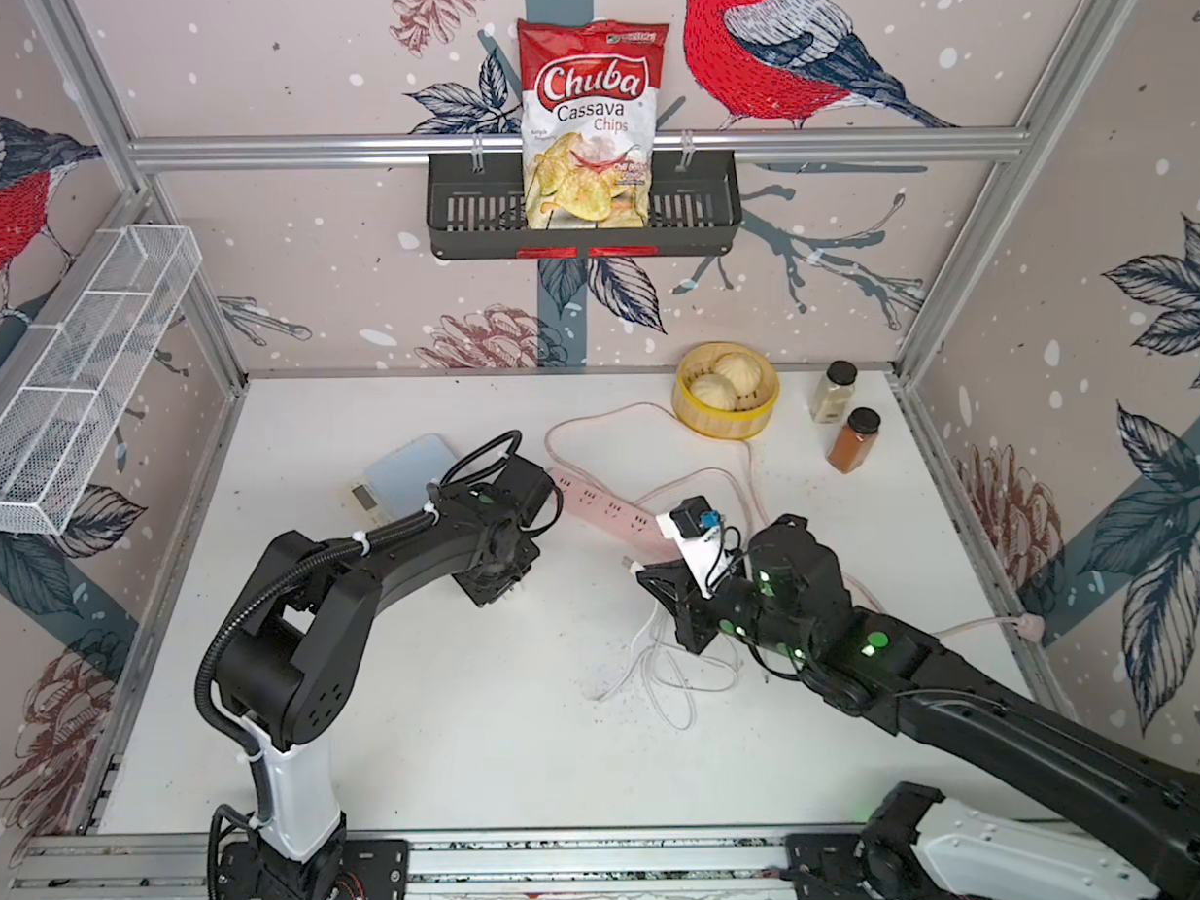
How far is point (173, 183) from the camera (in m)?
1.005
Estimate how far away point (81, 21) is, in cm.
82.6
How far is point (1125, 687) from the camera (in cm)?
82.9
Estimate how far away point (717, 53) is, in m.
0.897
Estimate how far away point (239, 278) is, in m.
1.129
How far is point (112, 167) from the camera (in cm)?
93.9
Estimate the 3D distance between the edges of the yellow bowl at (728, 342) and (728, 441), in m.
0.178
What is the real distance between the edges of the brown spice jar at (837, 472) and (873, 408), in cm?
11.4
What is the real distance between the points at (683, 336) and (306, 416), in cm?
66.4
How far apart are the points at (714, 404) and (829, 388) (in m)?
0.178
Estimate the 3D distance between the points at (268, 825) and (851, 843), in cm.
59.8
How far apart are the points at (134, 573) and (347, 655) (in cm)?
65.0
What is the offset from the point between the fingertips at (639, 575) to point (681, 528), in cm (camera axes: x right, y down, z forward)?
2.5, -6.7, -10.3
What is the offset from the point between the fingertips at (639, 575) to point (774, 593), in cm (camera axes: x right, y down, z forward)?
8.9, -2.1, -17.6
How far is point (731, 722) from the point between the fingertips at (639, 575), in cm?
24.8
